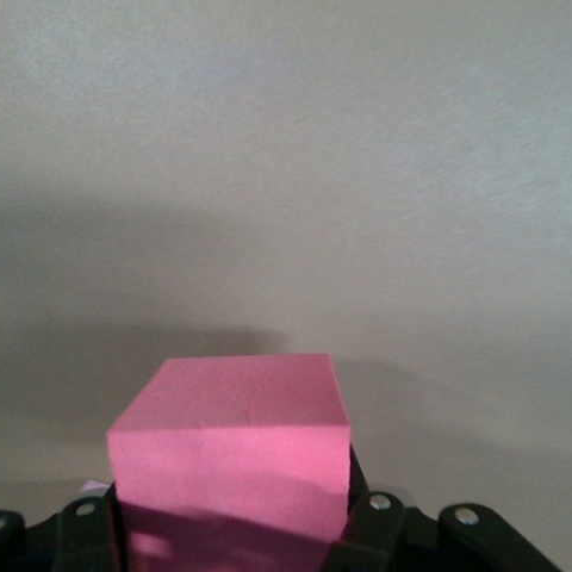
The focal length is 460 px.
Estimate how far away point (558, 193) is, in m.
0.19
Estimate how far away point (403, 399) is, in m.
0.21
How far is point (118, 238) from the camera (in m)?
0.21
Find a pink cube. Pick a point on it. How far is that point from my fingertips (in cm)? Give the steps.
Where the fingertips would meet: pixel (246, 455), depth ≈ 16.4 cm
Pink cube: pixel (230, 461), depth ≈ 11.0 cm
Forward = object depth − fingertip depth = 11.0 − 16.4 = -5.4 cm
Right of the fingertips ≈ 0.0 cm
Down from the fingertips ≈ -1.8 cm
Straight-line distance = √(forward² + right² + down²) = √((-5.4)² + 0.0² + (-1.8)²) = 5.7 cm
